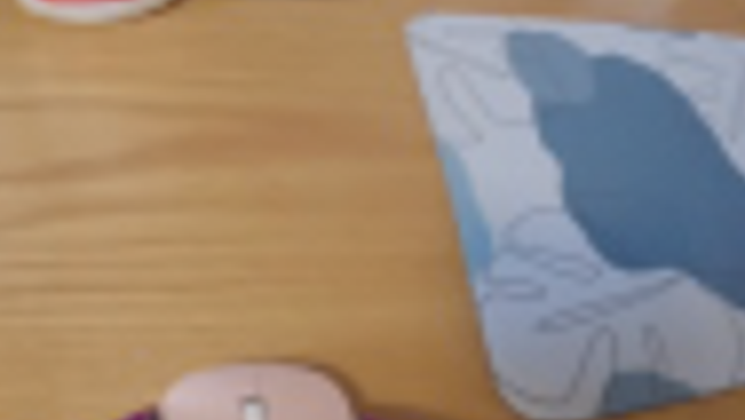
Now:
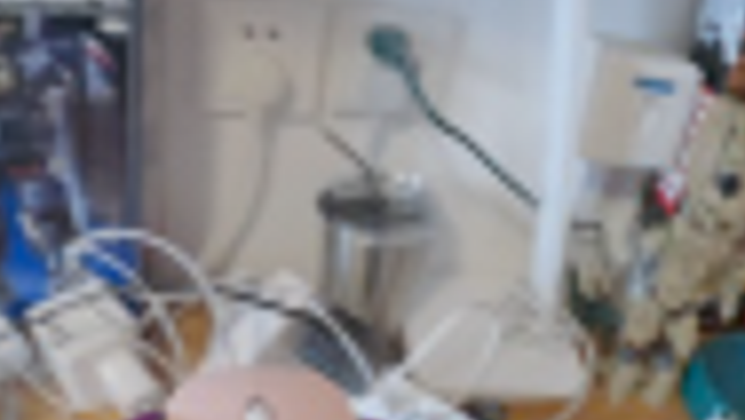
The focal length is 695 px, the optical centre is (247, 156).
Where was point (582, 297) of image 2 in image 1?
out of view
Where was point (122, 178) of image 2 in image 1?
out of view
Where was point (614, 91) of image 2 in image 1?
out of view
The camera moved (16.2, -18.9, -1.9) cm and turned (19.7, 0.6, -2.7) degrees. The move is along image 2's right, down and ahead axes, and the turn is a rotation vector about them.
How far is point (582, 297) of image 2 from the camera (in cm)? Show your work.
Same point in image 1: out of view, so can't triangulate
Depth by eye ≈ 54.2 cm
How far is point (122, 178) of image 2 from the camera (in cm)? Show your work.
Same point in image 1: out of view, so can't triangulate
Depth by eye ≈ 46.5 cm
